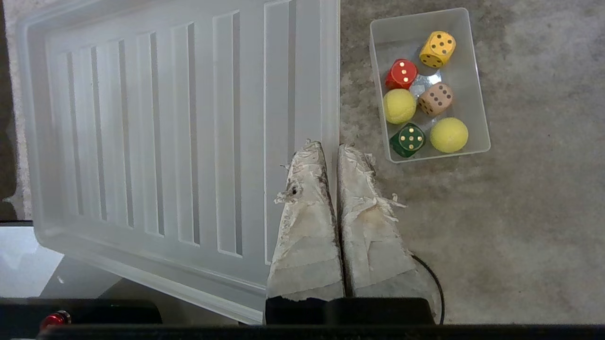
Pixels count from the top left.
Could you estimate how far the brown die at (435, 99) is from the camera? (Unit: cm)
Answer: 56.9 cm
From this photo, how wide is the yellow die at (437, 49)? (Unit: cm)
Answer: 5.3 cm
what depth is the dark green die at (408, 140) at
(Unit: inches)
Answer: 22.3 in
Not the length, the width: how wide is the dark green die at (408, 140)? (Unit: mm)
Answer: 63 mm
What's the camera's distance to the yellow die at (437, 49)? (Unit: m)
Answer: 0.570 m
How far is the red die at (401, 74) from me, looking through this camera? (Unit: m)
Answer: 0.572 m
